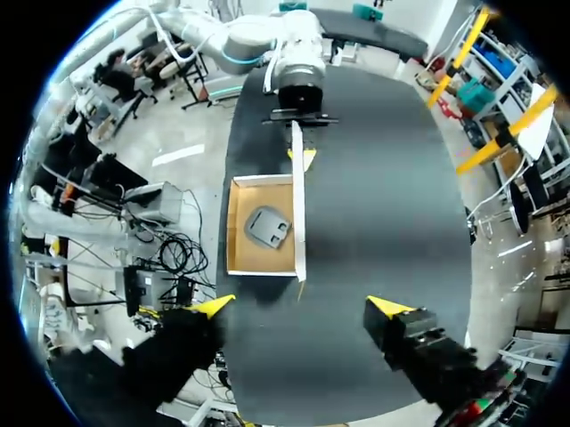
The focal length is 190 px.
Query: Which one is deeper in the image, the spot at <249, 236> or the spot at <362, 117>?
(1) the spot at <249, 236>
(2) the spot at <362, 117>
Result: (2)
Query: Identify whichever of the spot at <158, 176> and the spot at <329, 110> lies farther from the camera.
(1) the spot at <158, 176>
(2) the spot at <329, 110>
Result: (1)
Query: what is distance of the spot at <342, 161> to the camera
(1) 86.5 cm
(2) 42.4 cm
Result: (2)
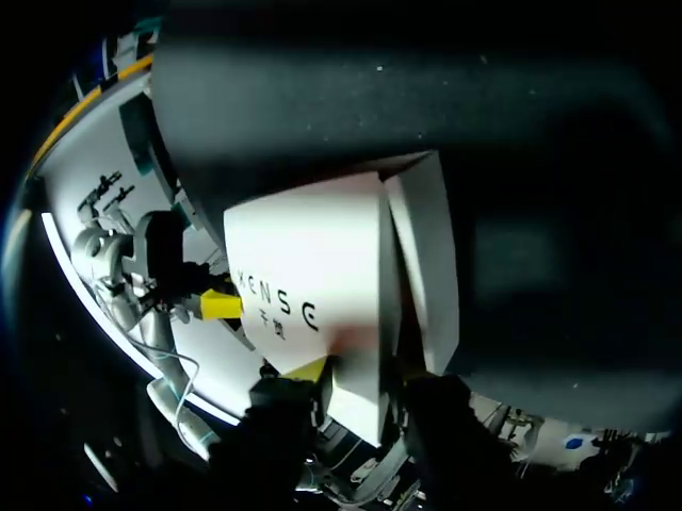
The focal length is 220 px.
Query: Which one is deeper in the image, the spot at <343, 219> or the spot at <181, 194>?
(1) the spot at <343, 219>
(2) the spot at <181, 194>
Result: (2)
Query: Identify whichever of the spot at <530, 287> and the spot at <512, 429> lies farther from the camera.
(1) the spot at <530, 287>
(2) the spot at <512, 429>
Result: (2)
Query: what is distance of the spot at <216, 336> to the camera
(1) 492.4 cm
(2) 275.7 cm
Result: (2)
